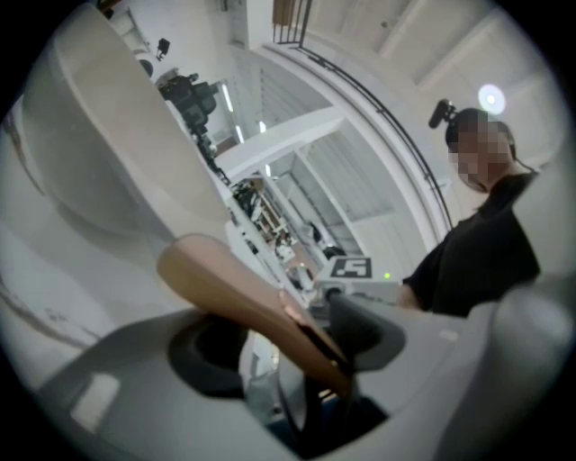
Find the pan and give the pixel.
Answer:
(89, 162)

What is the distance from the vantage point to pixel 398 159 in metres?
1.31

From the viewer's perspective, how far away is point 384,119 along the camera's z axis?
1.25m

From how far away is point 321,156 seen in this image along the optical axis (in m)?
2.56

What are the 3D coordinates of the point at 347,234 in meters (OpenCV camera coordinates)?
(0.653, 0.041, 1.429)

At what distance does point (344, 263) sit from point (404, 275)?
326.2 cm

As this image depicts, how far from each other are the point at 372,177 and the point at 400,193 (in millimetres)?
652

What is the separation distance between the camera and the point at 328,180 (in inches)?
114.34

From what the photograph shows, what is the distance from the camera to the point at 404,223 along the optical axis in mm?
1490

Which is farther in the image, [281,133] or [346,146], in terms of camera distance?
[346,146]

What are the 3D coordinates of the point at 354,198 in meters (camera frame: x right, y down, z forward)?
(1.308, -0.650, 2.523)

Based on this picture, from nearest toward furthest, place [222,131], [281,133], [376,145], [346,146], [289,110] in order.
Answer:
[281,133] < [376,145] < [346,146] < [289,110] < [222,131]

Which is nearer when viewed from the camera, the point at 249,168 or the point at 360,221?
the point at 249,168

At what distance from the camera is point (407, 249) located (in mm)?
1897

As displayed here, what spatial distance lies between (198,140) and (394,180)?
5.943 feet

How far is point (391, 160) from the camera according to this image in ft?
4.28

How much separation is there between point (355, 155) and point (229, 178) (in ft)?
6.14

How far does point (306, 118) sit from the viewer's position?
3.919 ft
